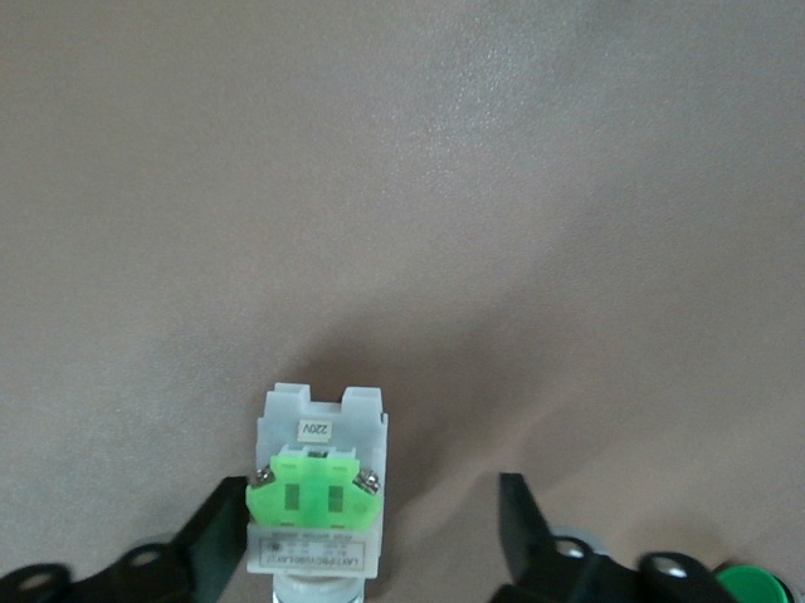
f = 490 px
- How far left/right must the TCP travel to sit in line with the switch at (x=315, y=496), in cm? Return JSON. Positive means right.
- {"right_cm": -1.4}
